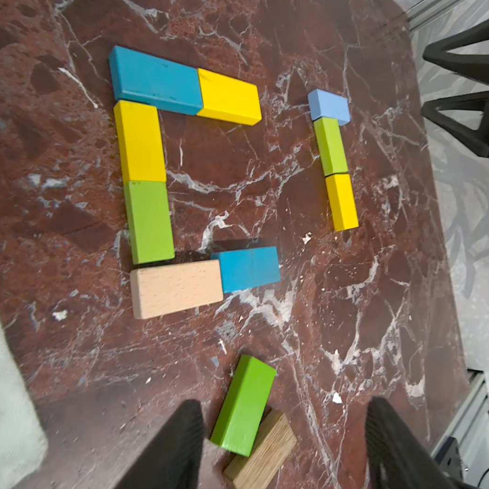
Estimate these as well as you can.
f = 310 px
**Does the hand have to go higher or lower in its camera image to point at the bright green block at (328, 135)? Answer in a sentence.**
To aim directly at the bright green block at (328, 135), the end effector must shift, in its own camera frame, up.

**In the approach direction, what's the distance between the fingertips and the bright green block at (328, 135)? No need to be exact. Answer in a sentence.**
Along the tool axis, the bright green block at (328, 135) sits beyond the tool tip by 307 mm.

**how far is the long yellow wooden block at (340, 195) in front of gripper along the direction its pointing
No need to be exact. Answer in a sentence.**
The gripper's remaining advance to be level with the long yellow wooden block at (340, 195) is 279 mm.

**Is the target, the long yellow wooden block at (340, 195), left or right of where the fingers are? Answer in a sentence.**
Horizontally, the long yellow wooden block at (340, 195) is offset from the gripper to the right.

**What direction, left or right, puts the gripper in line with the bright green block at (328, 135)? Answer in a sentence.**
To center on the bright green block at (328, 135), the arm must translate right.

